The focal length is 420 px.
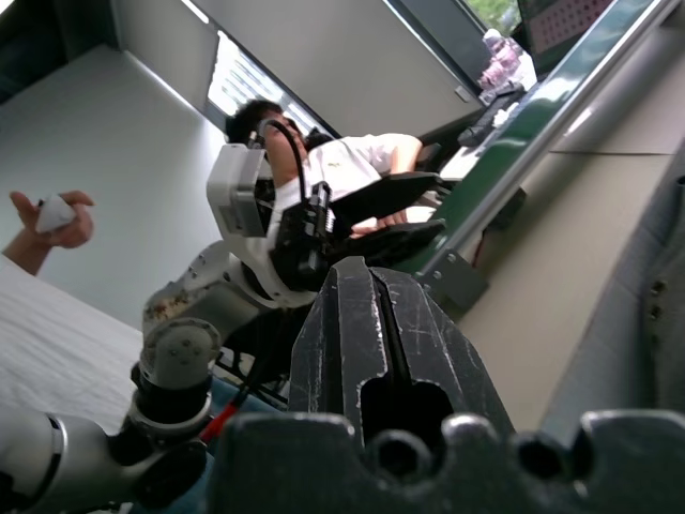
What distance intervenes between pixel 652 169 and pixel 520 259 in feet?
0.458

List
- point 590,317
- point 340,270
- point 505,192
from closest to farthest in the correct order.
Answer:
1. point 340,270
2. point 590,317
3. point 505,192

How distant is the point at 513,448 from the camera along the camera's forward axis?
0.052 meters

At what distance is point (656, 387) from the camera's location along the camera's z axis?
0.254 metres

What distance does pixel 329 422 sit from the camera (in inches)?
2.26

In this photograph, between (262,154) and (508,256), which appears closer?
(262,154)

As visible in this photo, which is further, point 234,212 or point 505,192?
point 505,192

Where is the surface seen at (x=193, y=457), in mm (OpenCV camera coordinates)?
(-123, 172, 357)

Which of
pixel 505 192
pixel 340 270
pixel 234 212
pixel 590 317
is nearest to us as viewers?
pixel 340 270

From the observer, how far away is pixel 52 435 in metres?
0.296

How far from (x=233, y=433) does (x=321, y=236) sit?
21.7cm

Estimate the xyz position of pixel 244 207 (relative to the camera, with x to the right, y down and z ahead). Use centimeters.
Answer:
(-5.5, -2.9, 25.4)

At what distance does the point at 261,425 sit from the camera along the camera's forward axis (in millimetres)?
57

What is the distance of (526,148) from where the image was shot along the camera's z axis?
451mm

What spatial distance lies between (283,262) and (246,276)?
74 mm

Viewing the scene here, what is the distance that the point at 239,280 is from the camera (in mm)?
328

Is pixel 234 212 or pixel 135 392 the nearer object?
pixel 234 212

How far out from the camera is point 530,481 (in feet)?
0.156

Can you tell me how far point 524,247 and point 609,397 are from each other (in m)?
0.209

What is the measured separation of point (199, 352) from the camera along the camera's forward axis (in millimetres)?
332

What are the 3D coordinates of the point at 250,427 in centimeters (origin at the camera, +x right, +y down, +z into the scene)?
(-1.2, 2.3, 5.6)

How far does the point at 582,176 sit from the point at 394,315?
0.466m

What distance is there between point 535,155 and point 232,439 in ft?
1.552
